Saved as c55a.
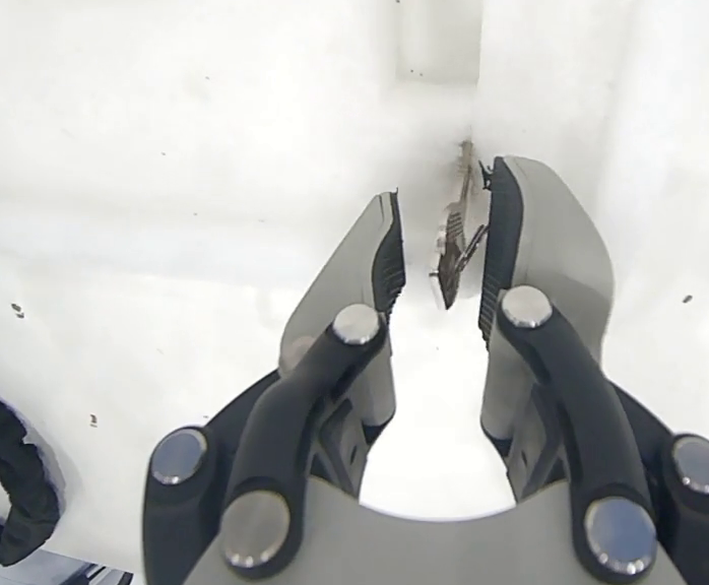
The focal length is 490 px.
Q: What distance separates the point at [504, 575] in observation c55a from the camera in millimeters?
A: 60 millimeters
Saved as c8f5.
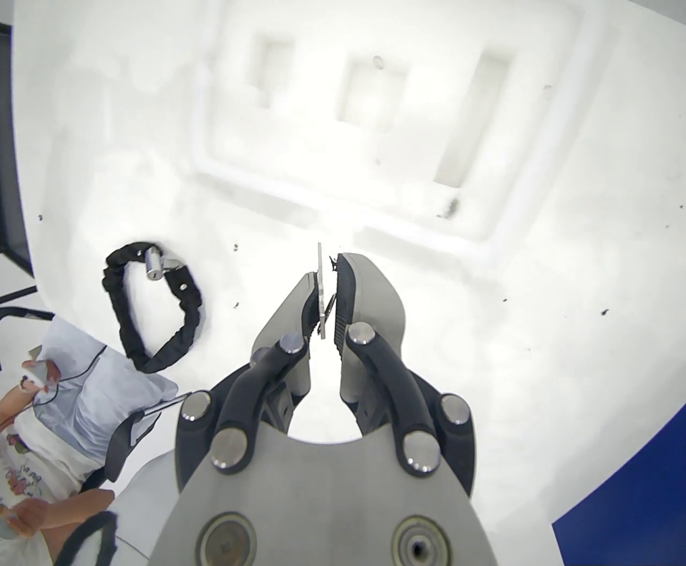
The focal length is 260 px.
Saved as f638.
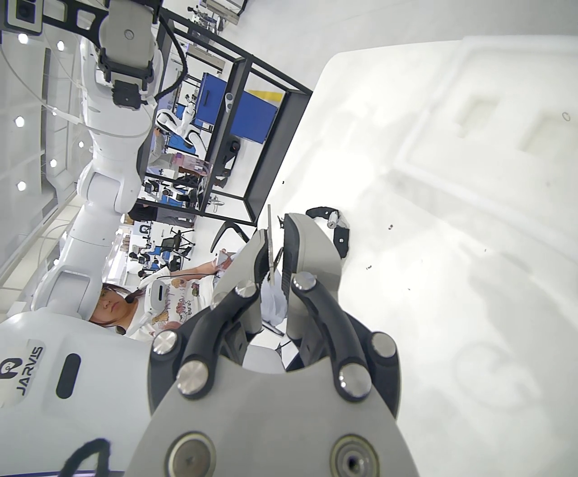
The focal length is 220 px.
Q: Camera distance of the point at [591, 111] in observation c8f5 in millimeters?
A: 183 millimeters
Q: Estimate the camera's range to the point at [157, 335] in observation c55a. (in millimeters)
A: 256 millimeters
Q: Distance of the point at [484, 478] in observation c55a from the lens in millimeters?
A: 260 millimeters
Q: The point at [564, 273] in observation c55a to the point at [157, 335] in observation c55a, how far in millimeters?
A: 213 millimeters
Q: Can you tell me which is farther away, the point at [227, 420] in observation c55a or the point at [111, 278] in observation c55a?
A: the point at [111, 278] in observation c55a
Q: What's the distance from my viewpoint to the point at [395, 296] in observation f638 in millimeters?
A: 345 millimeters
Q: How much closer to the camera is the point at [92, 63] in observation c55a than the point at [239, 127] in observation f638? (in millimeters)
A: 1789 millimeters
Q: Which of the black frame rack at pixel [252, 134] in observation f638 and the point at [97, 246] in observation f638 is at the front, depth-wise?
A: the point at [97, 246] in observation f638
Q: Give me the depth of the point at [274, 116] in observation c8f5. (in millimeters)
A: 226 millimeters
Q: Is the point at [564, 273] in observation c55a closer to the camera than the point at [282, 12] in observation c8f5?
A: yep
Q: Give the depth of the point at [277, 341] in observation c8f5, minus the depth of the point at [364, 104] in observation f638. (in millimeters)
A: -376 millimeters
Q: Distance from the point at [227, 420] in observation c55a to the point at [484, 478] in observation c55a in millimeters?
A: 206 millimeters
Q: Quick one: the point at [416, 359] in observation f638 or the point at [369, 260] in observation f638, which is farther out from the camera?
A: the point at [369, 260] in observation f638
